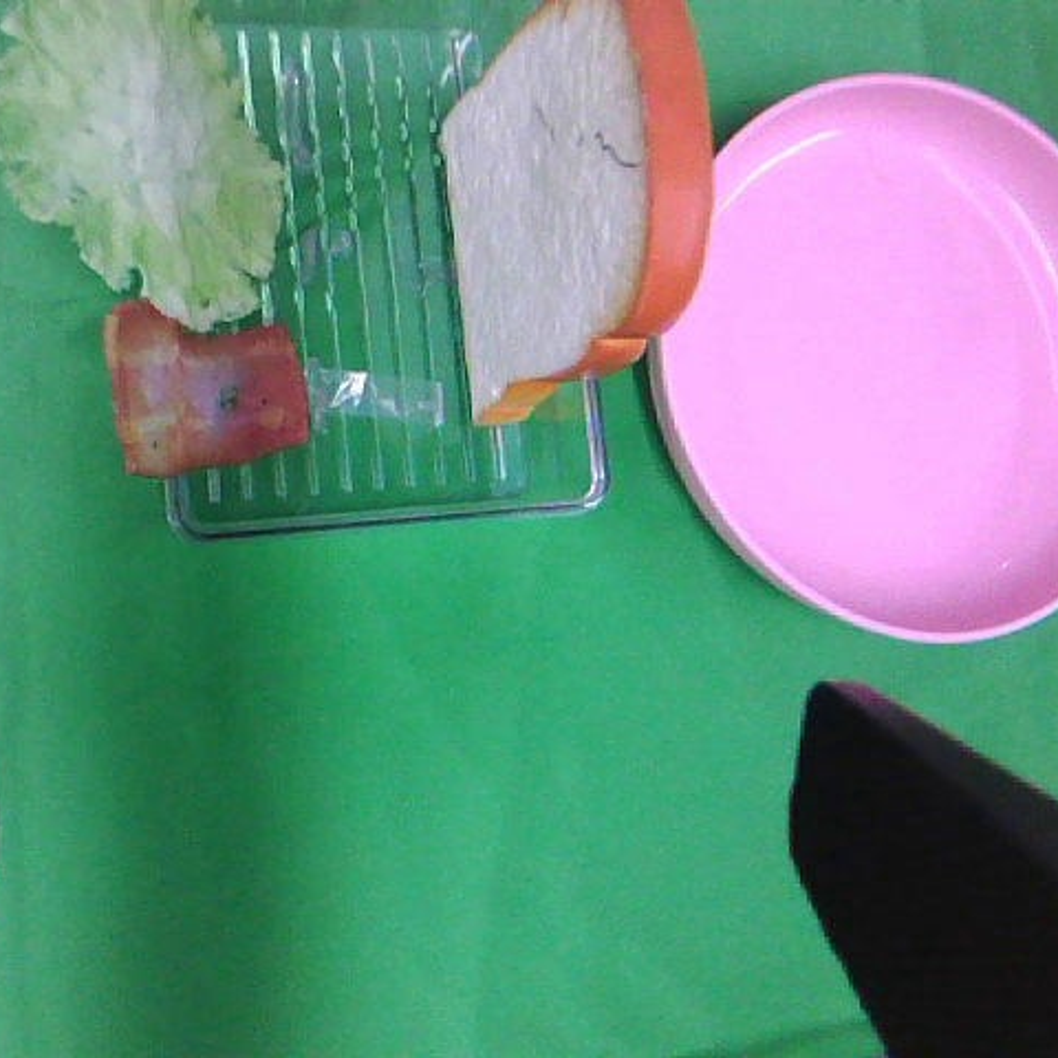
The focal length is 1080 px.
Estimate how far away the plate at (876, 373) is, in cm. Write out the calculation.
True span ≈ 20.0 cm
Edge pixels: (875, 76), (875, 631)
Span in pixels = 631 − 76 = 555 px
Distance = focal length × true span ÷ span in pixels = 1080 × 20.0 ÷ 555 = 38.9 cm
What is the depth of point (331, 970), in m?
0.347
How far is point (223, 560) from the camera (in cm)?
35.1
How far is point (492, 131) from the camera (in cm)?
34.2
